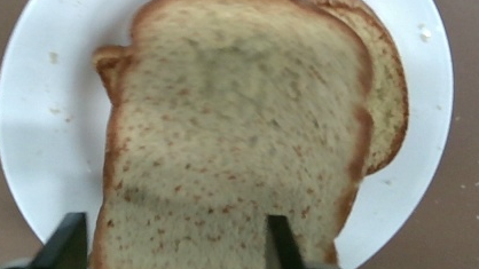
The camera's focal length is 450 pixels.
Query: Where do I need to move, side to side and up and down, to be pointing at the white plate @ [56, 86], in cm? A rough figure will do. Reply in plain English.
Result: Before approaching the white plate @ [56, 86], the arm must first move 6 centimeters left and 5 centimeters up.
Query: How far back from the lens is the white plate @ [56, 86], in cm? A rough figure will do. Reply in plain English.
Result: The camera is separated from the white plate @ [56, 86] by 21 centimeters.
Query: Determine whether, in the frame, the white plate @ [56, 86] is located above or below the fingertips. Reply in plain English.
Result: The white plate @ [56, 86] appears above the fingertips in the frame.
